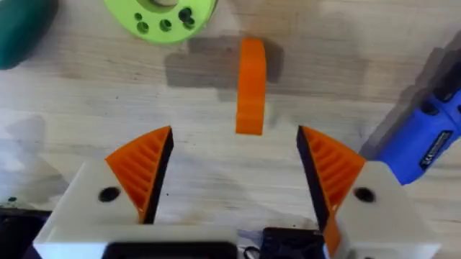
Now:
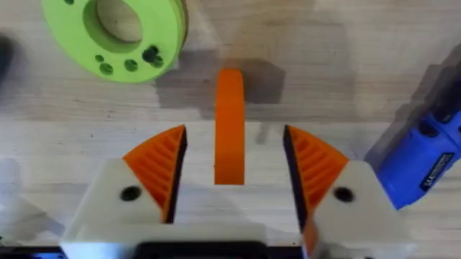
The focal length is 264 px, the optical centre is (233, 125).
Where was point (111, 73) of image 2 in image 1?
[146, 32]
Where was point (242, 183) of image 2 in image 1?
[260, 132]
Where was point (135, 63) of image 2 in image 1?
[169, 24]
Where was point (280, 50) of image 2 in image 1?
[300, 24]
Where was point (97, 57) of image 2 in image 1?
[136, 15]
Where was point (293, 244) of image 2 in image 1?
[294, 227]
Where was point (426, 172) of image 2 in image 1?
[426, 150]
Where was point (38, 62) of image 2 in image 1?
[79, 20]
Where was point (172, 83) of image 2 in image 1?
[198, 50]
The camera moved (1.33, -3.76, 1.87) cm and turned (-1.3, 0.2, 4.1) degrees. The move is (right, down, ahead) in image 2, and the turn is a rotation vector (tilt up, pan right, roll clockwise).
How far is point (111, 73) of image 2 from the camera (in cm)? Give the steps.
Match in image 1: (146, 32)
Lens distortion: small
Without the rotation = (146, 32) rotated by (1.3, -0.2, -4.1) degrees = (138, 32)
Disparity in y = 32 - 73 = -41 px
Pixels from centre = 32 - 125 = -93 px
Depth = (focal length * move down - pixels from centre * move ahead) / disparity = (264 * (-3.76) - (-93) * 1.87) / (-41) = (-992.64 - (-173.91)) / (-41) = -818.73 / (-41) = 20.0 cm
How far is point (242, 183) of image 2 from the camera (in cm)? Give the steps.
Match in image 1: (260, 132)
Lens distortion: small
Without the rotation = (260, 132) rotated by (1.3, -0.2, -4.1) degrees = (259, 124)
Disparity in y = 124 - 183 = -59 px
Pixels from centre = 124 - 125 = -1 px
Depth = (focal length * move down - pixels from centre * move ahead) / disparity = (264 * (-3.76) - (-1) * 1.87) / (-59) = (-992.64 - (-1.87)) / (-59) = -990.77 / (-59) = 16.8 cm
